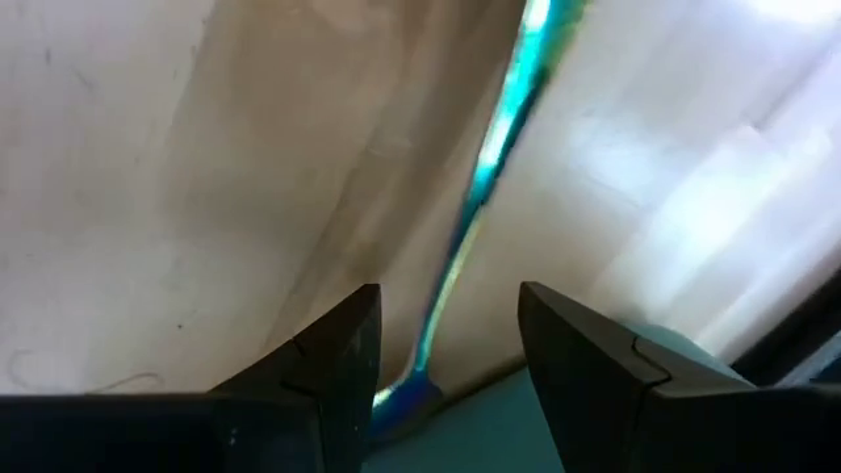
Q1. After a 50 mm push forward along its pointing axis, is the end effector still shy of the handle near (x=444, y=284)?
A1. no

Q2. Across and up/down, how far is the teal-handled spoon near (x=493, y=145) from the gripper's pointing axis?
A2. It's 0.9 cm to the right and 3.9 cm up.

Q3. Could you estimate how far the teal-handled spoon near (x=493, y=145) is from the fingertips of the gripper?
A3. 4.3 cm away.

